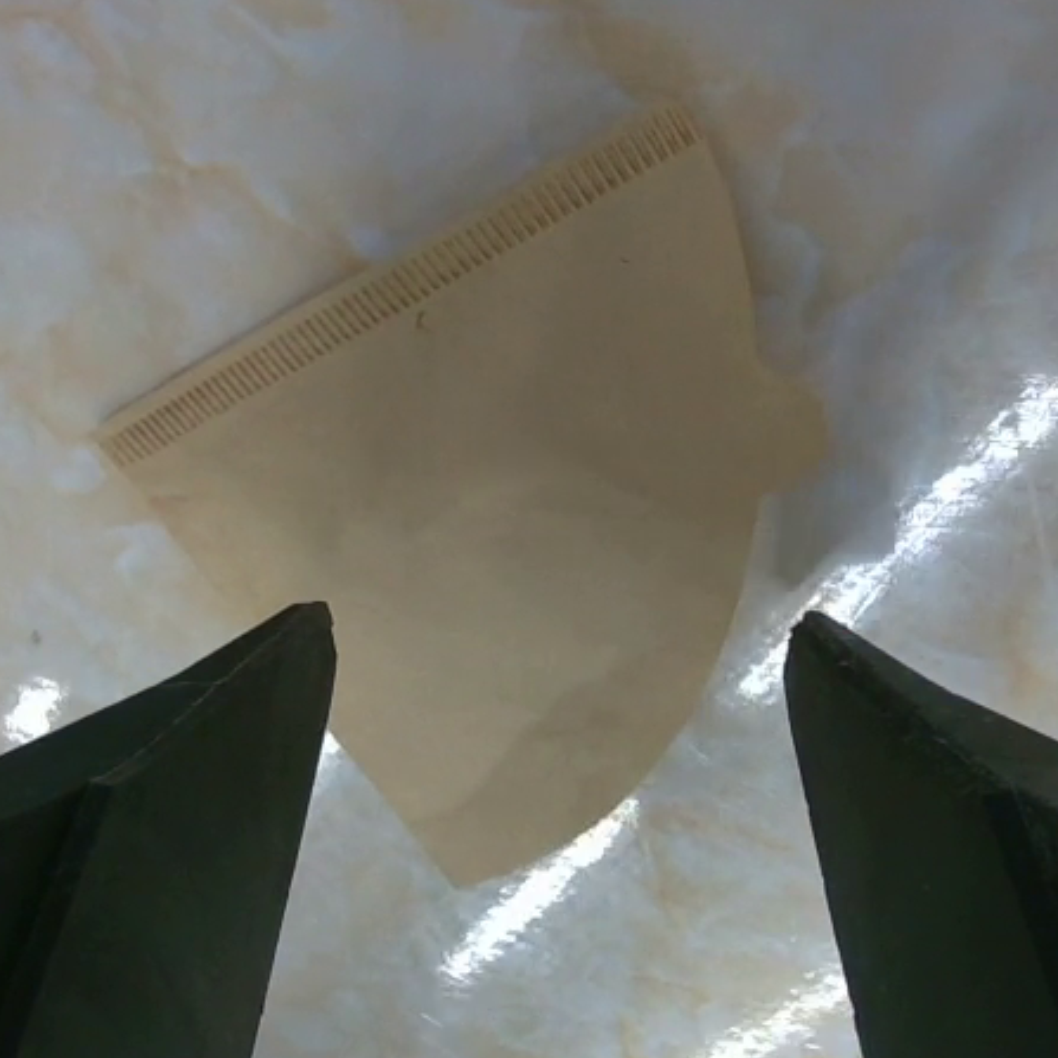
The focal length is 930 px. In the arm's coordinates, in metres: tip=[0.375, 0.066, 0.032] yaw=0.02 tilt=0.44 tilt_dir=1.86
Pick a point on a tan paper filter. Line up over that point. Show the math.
Tan paper filter: at (505, 446)
Spot straight below the gripper: (565, 584)
Gap right in the picture ~ -0.009 m
Gap up in the picture ~ 0.026 m
Picture right, in the arm's axes = (cos(yaw), sin(yaw)) = (cos(0.02), sin(0.02)) = (1.000, 0.020)
Picture up, in the arm's axes = (-sin(yaw), cos(yaw)) = (-0.020, 1.000)
Move = gap right * picture right + gap up * picture up = -0.009 * (1.000, 0.020) + 0.026 * (-0.020, 1.000) = (-0.010, 0.026) m
Goal = tip + move = (0.375, 0.066) + (-0.010, 0.026) = (0.365, 0.092) m
Distance to move = sqrt((-0.010)**2 + 0.026**2) = 0.028 m
Lined up before moving (within 0.02 m)? 0.028 >= 0.02, so no
